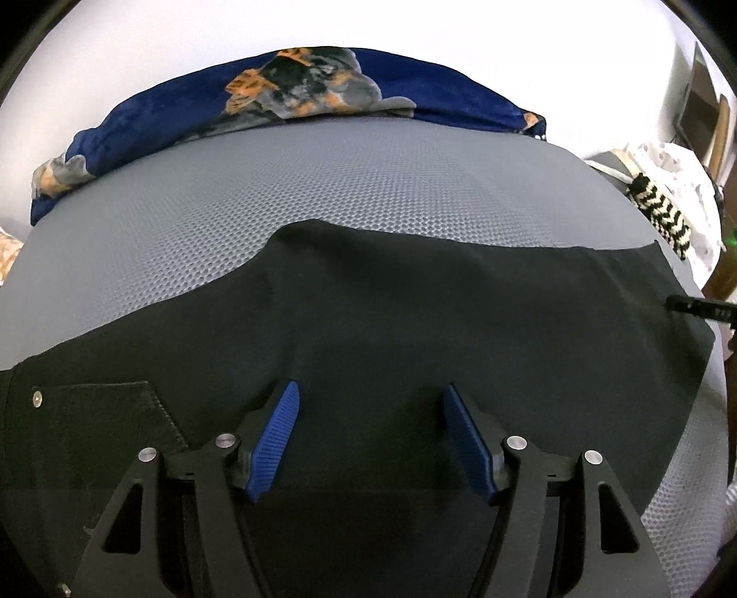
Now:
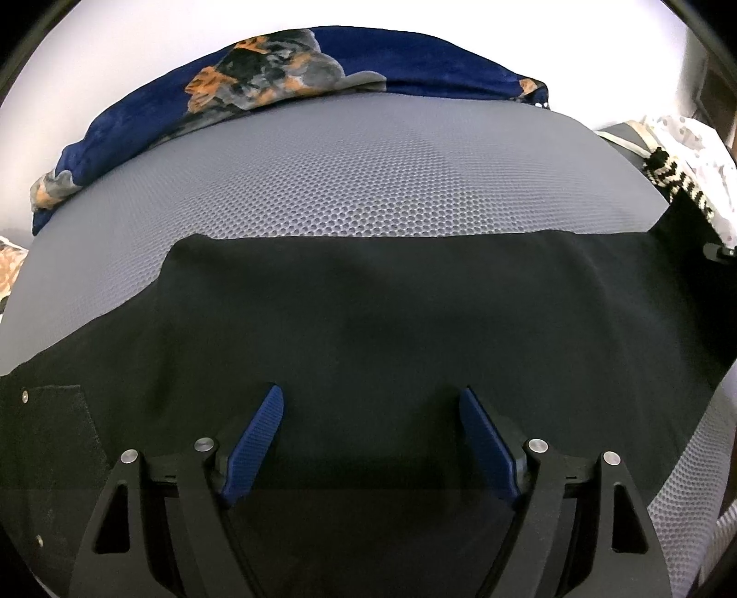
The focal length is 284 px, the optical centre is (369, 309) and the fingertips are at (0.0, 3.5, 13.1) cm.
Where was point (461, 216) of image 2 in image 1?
[487, 232]
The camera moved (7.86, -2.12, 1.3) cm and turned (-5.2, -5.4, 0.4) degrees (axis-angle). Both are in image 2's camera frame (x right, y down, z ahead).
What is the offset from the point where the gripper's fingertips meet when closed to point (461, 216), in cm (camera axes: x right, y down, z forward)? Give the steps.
In image 1: (487, 232)
Lens distortion: too large to triangulate
Depth ≈ 18.5 cm
Right of the camera ≈ 6.4 cm
Down from the camera ≈ -6.6 cm
From the fingertips = (right, down, depth) - fingertips = (6.4, -6.6, 18.5) - (0.0, 3.5, 13.1) = (6.4, -10.1, 5.4) cm
Between the fingers? no
